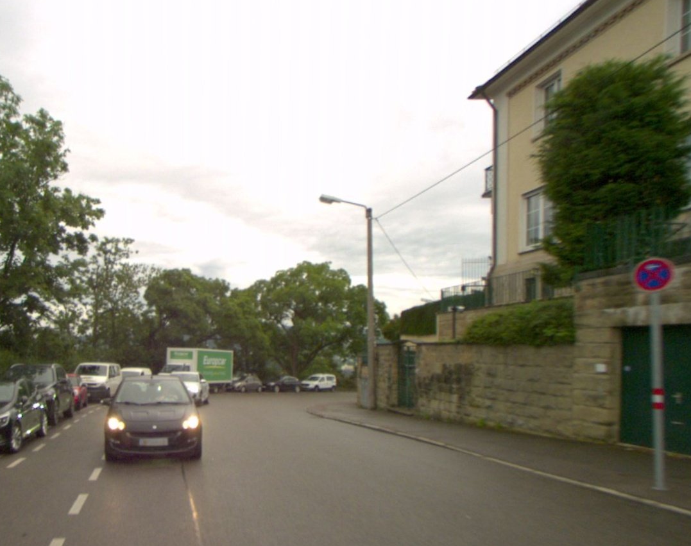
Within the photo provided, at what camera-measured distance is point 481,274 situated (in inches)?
996

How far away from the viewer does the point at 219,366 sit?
43838 millimetres

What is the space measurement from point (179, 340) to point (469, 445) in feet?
123

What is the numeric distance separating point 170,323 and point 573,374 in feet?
138

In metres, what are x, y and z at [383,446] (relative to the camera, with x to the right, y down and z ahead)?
(0.70, 3.71, 12.91)

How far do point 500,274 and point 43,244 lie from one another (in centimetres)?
1865

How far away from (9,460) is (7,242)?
18.9 m

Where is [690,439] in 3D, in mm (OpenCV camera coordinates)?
(5247, 2785, 11125)

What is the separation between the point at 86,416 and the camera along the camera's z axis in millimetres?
17883

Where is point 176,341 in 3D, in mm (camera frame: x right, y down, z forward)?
(-14005, 5290, 46374)

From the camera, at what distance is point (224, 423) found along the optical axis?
1664cm

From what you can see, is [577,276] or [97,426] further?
[97,426]

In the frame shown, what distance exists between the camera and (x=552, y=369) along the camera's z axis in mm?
14139

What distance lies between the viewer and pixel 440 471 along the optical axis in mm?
10106

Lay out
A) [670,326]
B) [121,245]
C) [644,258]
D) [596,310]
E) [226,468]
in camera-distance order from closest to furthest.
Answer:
[226,468] < [670,326] < [596,310] < [644,258] < [121,245]

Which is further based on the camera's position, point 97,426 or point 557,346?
point 97,426

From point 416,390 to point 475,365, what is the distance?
3.58m

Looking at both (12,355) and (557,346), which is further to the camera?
(12,355)

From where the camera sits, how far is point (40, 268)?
24.5 meters

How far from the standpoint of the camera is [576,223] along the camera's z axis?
46.9ft

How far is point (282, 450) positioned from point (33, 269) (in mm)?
18046

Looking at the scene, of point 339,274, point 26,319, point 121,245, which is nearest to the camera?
point 26,319

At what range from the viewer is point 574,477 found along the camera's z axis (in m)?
10.0
